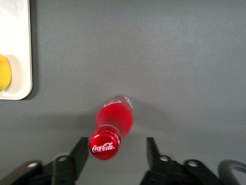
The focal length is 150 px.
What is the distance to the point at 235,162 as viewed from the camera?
1.030 ft

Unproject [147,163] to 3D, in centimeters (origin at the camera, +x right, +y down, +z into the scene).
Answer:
(5.0, 15.3, 32.0)

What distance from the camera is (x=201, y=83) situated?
0.983 ft

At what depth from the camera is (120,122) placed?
0.17 m

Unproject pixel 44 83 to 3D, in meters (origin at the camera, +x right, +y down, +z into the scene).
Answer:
(-0.168, -0.020, 0.309)

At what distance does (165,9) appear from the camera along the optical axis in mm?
287

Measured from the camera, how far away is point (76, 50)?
0.987 feet

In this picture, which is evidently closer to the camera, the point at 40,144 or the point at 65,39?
the point at 65,39

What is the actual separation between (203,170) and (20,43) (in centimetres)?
36.9

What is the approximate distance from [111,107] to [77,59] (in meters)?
0.15

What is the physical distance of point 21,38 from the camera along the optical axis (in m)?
0.30

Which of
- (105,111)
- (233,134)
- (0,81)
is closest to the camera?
(105,111)

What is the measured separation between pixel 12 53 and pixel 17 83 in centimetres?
6.1

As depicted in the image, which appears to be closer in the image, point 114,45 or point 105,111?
point 105,111

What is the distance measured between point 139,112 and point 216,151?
0.613 feet

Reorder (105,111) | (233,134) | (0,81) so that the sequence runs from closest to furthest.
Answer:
(105,111) → (0,81) → (233,134)

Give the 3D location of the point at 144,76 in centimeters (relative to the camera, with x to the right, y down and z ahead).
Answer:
(3.9, -3.2, 30.2)

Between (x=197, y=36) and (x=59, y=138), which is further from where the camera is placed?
(x=59, y=138)

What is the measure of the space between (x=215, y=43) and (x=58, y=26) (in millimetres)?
316

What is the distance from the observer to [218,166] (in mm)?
316

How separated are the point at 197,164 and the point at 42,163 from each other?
348 mm

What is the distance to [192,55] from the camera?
11.60 inches

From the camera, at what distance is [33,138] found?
0.32 metres
